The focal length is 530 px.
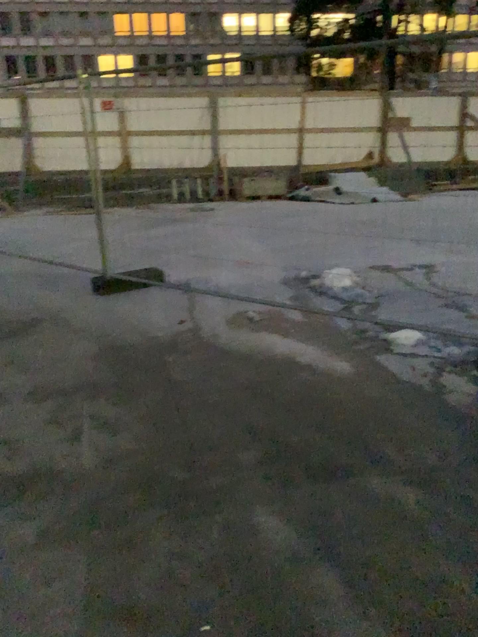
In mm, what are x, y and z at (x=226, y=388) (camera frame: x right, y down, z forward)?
(-68, 460, 3156)

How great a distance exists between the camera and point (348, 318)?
4113mm

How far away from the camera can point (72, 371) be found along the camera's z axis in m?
3.43

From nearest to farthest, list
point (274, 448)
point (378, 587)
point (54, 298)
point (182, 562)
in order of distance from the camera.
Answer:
point (378, 587) → point (182, 562) → point (274, 448) → point (54, 298)

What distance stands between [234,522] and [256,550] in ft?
0.55

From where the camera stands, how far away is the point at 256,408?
116 inches

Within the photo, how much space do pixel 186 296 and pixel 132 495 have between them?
2709mm

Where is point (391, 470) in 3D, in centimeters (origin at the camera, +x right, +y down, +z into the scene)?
(69, 72, 239)

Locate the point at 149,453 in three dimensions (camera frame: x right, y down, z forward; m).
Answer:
(-0.43, 0.68, 2.54)

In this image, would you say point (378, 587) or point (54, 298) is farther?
point (54, 298)

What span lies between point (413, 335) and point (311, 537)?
84.1 inches

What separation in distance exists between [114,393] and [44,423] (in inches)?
17.4

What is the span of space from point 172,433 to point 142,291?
95.8 inches

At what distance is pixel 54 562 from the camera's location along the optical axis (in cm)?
192

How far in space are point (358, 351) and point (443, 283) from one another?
1668 millimetres

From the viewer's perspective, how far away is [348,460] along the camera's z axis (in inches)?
97.2

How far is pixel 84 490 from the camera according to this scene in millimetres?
2287

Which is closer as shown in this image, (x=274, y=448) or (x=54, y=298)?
(x=274, y=448)

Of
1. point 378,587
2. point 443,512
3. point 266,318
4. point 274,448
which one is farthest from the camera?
point 266,318

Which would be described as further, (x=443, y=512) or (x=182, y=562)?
(x=443, y=512)

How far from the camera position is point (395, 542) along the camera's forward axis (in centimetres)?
197

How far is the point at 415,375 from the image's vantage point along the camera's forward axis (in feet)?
10.7

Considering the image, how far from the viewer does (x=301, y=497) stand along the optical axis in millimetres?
2227
